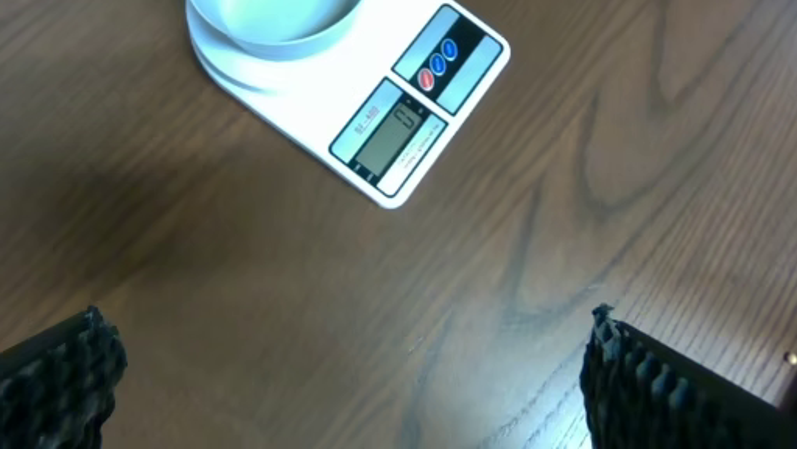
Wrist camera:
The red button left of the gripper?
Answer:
no
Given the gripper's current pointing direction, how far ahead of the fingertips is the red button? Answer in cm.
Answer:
27.4 centimetres
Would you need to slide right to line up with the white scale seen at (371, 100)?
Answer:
yes
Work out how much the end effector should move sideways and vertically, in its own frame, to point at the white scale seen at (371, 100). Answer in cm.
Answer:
right 1.0 centimetres and down 3.9 centimetres
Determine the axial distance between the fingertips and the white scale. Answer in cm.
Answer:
26.1 centimetres
